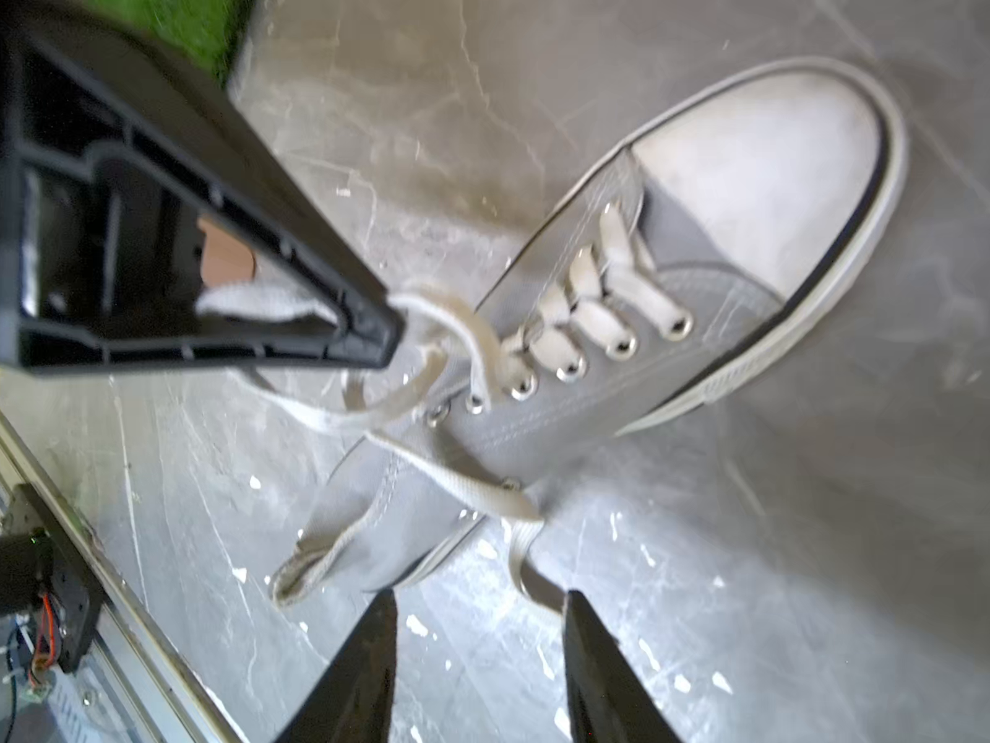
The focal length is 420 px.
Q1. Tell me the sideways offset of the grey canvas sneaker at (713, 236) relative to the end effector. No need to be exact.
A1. Right 7 cm.

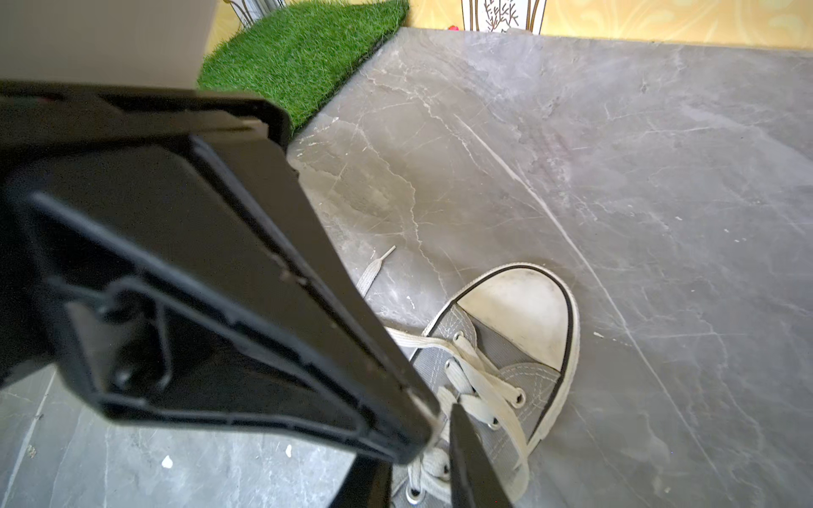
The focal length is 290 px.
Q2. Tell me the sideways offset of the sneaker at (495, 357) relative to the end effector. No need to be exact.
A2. Right 4 cm.

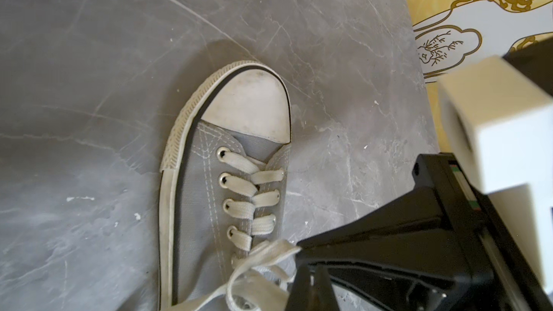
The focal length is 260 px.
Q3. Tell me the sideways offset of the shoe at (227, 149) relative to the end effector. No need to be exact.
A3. Left 5 cm.

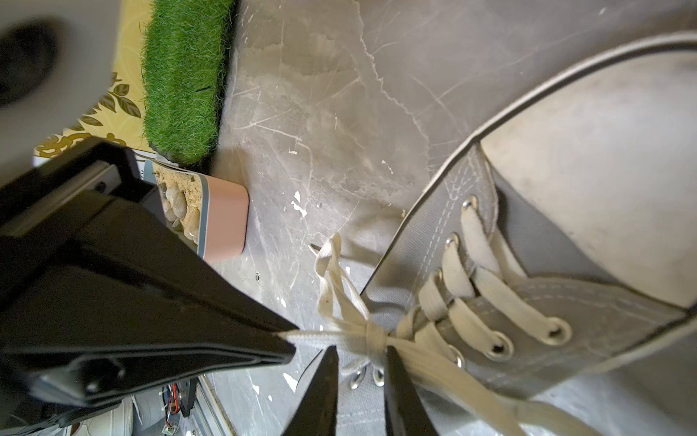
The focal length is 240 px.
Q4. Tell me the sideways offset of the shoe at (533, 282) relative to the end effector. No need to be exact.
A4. Right 6 cm.

